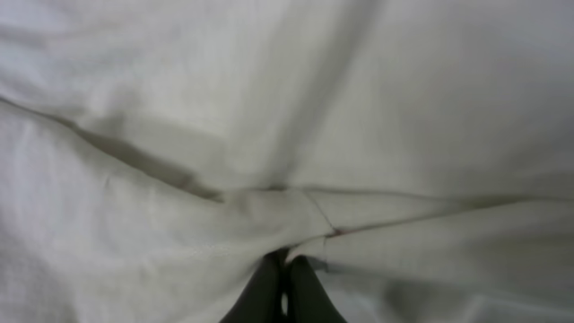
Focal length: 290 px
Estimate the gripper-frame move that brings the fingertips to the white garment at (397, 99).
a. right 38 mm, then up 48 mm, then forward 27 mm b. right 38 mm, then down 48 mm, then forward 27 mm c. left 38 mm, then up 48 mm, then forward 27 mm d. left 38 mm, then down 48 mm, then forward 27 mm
a
